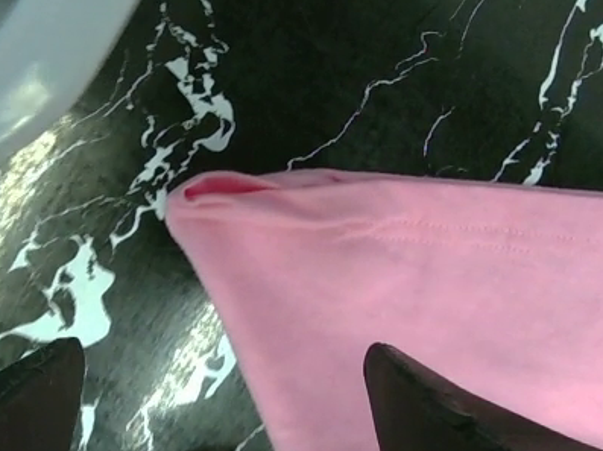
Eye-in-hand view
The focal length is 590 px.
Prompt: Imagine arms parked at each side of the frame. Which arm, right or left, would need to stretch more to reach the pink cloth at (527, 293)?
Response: left

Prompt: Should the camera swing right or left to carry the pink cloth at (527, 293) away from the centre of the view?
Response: left

